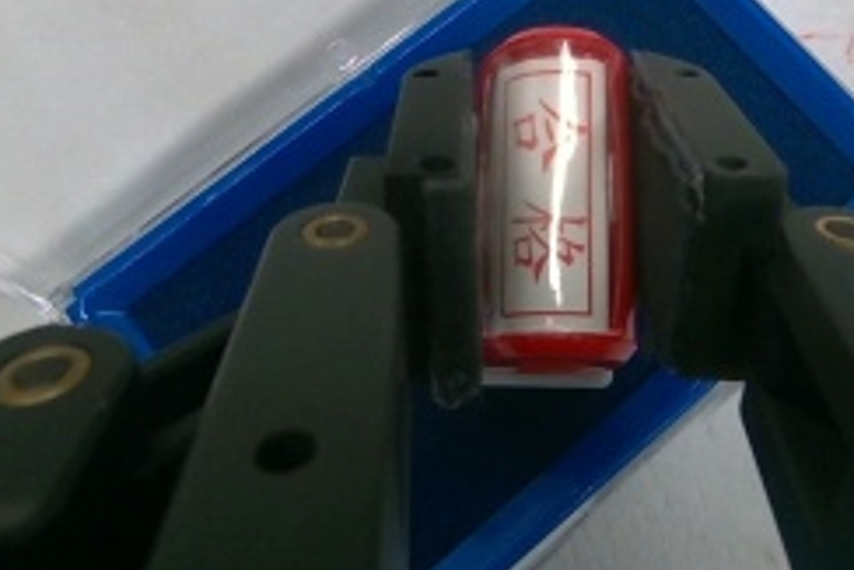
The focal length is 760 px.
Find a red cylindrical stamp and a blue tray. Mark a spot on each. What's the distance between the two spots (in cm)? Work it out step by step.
Red cylindrical stamp: pixel (554, 75), depth ≈ 10.8 cm
Blue tray: pixel (516, 456), depth ≈ 12.5 cm
Gap across the image ≈ 6.0 cm
Depth gap = 12.5 − 10.8 = 1.7 cm
Total distance = √(gap across the image² + depth gap²) = √(6.0² + 1.7²) = 6.2 cm
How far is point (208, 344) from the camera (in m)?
0.08
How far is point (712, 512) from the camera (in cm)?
13.6
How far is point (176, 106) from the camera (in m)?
0.16
